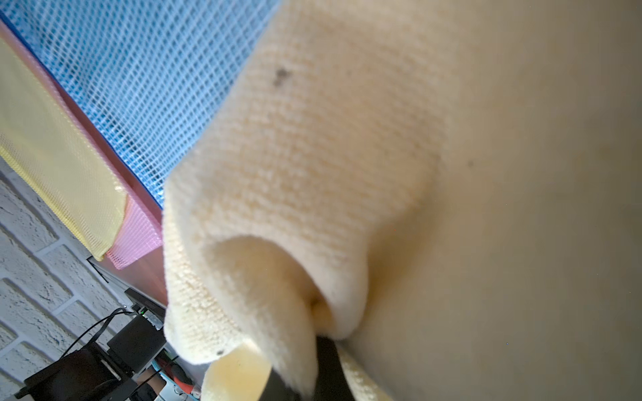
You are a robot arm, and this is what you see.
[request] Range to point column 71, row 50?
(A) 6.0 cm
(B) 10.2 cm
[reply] (B)
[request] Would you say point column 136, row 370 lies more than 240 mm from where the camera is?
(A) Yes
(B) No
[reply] (A)
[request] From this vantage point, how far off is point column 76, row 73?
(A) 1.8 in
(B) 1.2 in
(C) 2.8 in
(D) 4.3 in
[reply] (D)
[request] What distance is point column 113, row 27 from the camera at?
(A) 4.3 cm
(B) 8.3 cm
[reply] (B)
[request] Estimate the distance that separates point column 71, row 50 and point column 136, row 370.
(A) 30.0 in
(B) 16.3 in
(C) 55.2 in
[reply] (B)
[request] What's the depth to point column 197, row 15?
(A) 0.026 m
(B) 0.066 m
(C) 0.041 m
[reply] (B)
